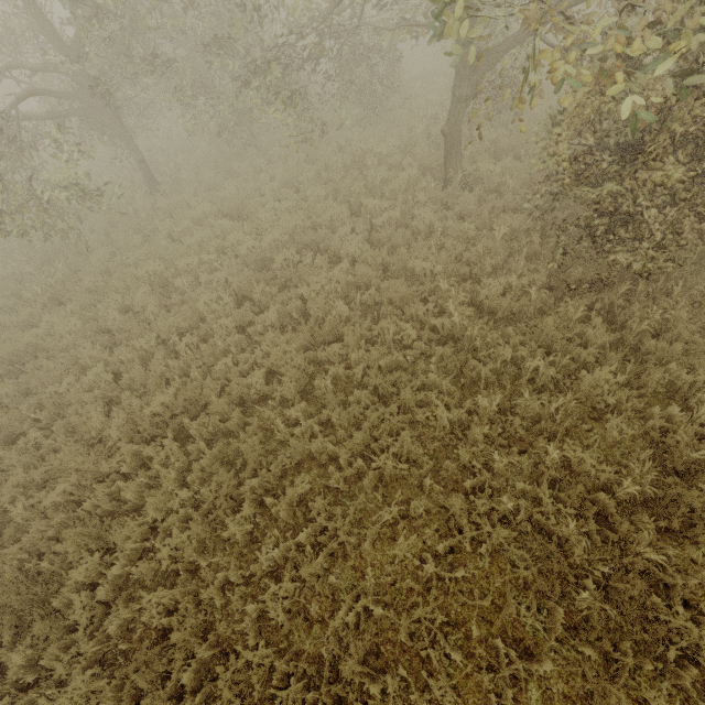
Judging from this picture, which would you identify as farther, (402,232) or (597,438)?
(402,232)

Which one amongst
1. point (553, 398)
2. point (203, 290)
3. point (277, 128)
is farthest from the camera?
point (277, 128)

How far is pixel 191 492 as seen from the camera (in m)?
5.54

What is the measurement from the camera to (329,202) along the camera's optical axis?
9586mm

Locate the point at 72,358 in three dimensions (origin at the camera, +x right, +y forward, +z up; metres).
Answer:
(-5.94, 7.47, -0.13)

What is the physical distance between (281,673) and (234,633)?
871mm

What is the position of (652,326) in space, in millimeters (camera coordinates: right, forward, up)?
(4787, 5621, 413)

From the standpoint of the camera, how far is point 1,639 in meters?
4.77

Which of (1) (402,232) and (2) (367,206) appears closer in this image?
(1) (402,232)

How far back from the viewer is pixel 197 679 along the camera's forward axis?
4.30 metres

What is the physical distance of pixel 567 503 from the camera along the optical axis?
425cm

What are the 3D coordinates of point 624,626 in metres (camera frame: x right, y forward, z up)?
(3.00, 3.89, -3.02)

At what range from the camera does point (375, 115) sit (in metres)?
11.7

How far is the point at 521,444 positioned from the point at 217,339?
5.88 metres

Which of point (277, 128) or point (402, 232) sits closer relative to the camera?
point (402, 232)

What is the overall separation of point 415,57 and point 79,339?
53.2 feet

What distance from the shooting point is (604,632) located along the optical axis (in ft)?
12.8

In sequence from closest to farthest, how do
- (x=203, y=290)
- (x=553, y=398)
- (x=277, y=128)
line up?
(x=553, y=398) < (x=203, y=290) < (x=277, y=128)

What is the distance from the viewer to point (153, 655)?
14.4 feet

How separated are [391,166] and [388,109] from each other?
403 cm

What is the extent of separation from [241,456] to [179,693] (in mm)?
2866

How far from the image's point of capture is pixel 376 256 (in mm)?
8172

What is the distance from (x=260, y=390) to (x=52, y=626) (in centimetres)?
425
